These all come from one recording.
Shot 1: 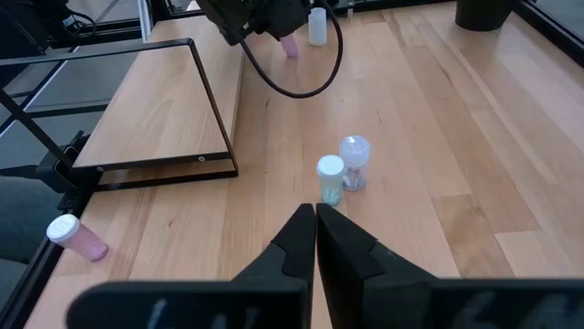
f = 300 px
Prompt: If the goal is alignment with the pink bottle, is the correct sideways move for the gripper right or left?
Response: left

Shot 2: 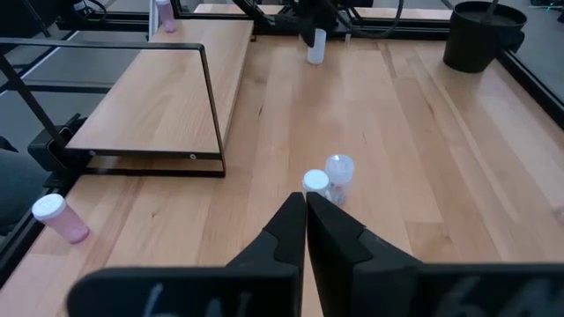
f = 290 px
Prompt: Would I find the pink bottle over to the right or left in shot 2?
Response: left

